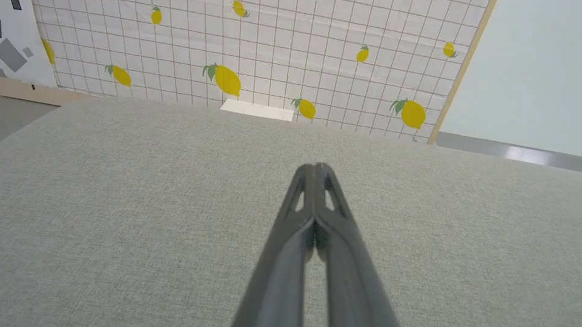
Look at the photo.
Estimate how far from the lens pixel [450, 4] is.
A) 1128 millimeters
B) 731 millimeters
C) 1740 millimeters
B
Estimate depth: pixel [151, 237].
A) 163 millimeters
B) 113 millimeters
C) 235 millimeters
C
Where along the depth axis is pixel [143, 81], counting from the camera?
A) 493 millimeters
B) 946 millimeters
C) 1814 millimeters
B
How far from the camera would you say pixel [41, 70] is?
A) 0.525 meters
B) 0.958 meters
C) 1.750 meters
B
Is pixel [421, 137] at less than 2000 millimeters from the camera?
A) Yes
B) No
A
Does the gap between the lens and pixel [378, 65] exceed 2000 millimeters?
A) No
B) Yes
A
